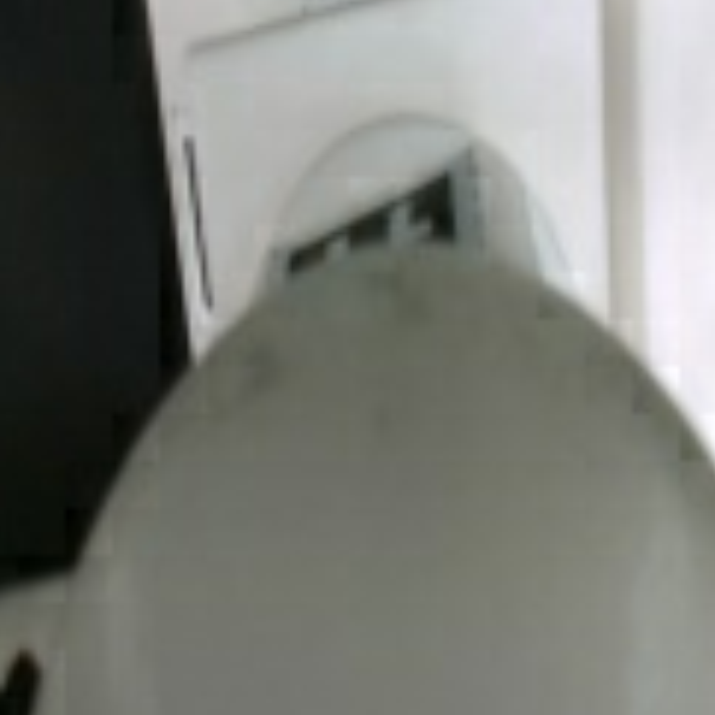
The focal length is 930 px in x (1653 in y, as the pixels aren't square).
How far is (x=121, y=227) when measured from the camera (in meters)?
0.19

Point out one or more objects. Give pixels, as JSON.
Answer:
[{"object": "bulb", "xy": [428, 617]}]

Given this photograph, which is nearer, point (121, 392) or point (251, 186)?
point (251, 186)

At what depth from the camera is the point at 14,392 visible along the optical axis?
0.20m

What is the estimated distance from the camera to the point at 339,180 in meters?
0.12

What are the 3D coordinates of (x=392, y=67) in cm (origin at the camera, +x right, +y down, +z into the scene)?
(0.5, -2.2, 12.3)

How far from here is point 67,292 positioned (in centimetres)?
19.5

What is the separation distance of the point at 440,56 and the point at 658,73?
2.11 inches

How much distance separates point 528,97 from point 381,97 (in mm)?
20

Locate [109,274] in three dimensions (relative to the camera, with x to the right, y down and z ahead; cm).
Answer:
(-5.2, -1.0, 19.4)

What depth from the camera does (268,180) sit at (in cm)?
12.5

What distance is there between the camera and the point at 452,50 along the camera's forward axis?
0.403ft

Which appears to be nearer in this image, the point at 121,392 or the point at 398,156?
the point at 398,156

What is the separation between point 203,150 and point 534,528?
68 millimetres

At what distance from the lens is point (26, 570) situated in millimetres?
207

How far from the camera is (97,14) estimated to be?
0.18 m

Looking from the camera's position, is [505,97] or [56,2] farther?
[56,2]

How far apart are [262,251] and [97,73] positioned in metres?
0.07
